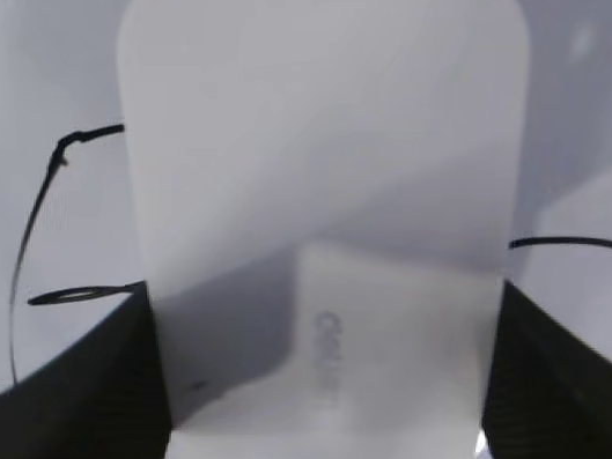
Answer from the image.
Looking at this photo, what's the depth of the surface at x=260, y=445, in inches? About 4.4 inches.
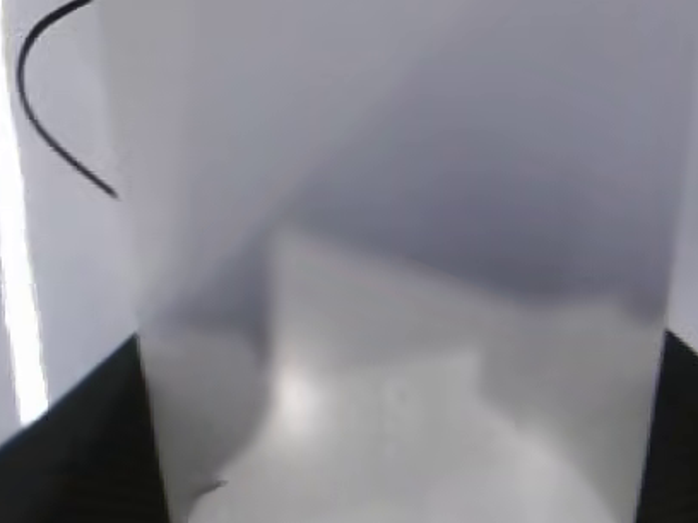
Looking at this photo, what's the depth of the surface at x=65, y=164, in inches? About 8.7 inches.
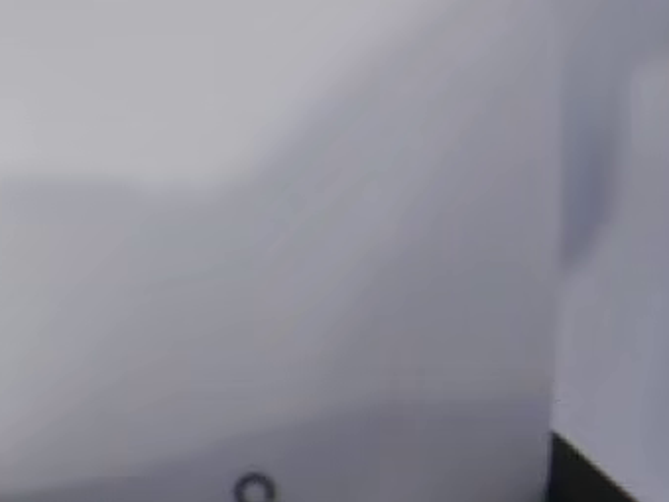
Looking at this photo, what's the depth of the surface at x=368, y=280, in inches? About 3.6 inches.
